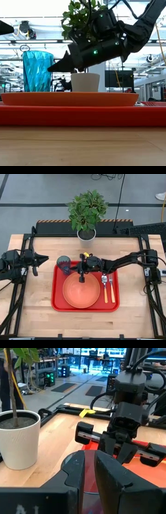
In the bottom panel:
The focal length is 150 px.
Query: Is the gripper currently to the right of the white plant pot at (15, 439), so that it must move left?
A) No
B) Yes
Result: B)
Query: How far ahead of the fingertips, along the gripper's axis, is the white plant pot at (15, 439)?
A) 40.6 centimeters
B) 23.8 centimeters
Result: B)
